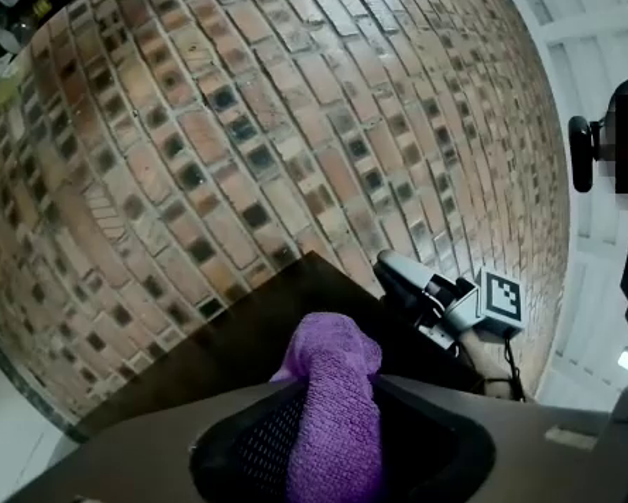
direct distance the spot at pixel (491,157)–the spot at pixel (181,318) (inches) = 37
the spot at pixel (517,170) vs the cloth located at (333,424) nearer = cloth located at (333,424)
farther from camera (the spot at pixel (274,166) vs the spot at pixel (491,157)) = spot at pixel (491,157)
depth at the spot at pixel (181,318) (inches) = 16
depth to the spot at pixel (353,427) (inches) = 3
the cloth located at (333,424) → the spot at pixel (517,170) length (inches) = 37
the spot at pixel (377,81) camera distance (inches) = 15
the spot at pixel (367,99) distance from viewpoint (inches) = 15
